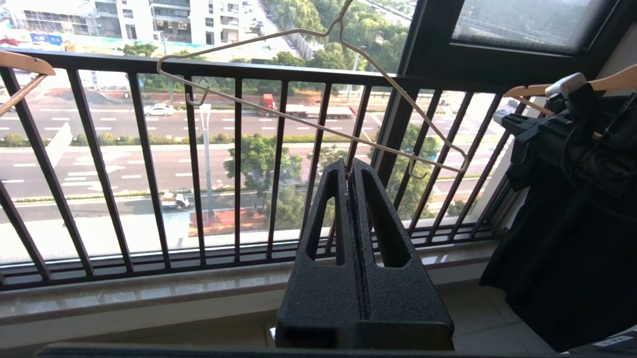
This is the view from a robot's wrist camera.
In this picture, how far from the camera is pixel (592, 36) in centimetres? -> about 101.0 cm
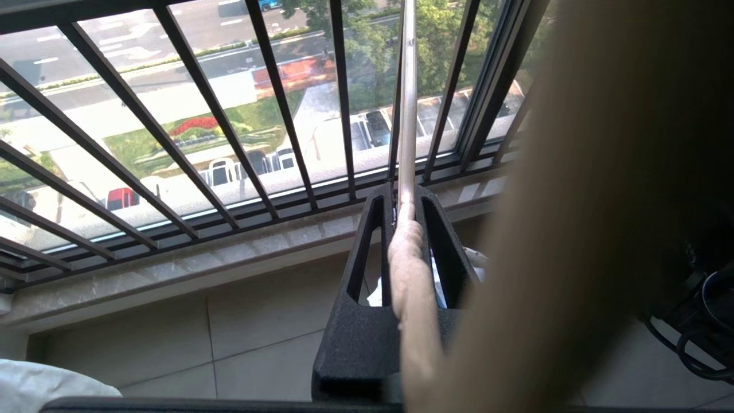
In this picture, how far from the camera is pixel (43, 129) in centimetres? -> about 59.8 cm
